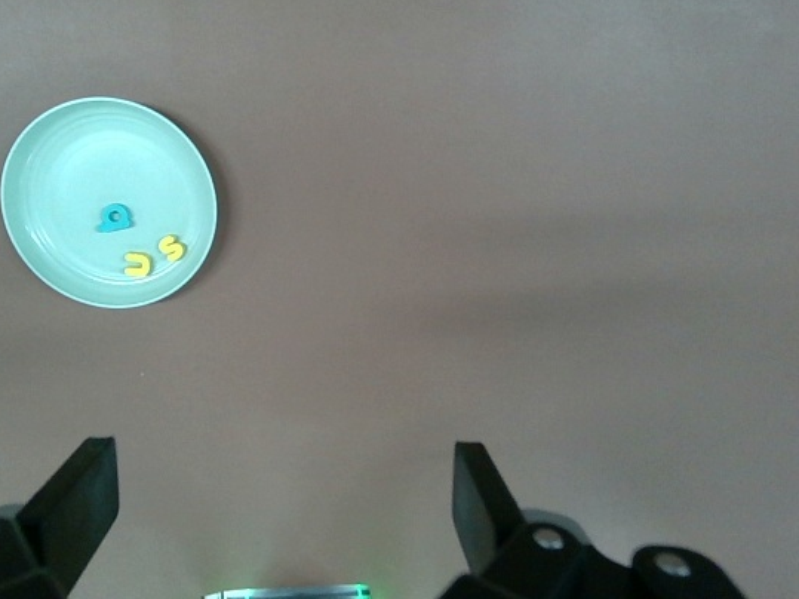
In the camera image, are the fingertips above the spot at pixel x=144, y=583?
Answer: yes
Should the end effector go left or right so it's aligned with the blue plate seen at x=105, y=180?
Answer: left
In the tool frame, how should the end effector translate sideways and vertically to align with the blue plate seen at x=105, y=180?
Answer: 19.7 cm to the left and 7.7 cm up
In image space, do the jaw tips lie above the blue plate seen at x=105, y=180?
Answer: no
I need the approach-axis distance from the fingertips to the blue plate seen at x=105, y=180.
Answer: 39.4 cm
